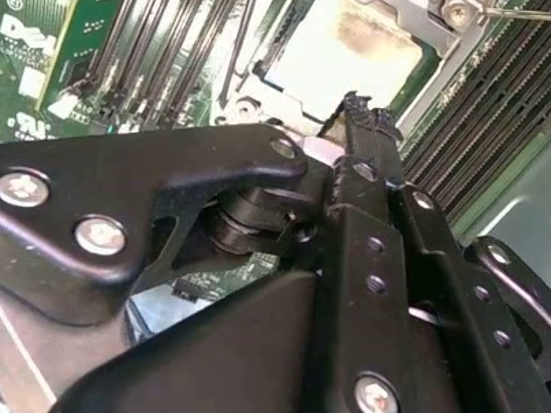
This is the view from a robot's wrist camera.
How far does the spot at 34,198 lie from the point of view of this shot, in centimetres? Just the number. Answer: 7.1
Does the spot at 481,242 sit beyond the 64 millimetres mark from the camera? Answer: yes
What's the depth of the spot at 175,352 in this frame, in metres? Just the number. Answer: 0.066
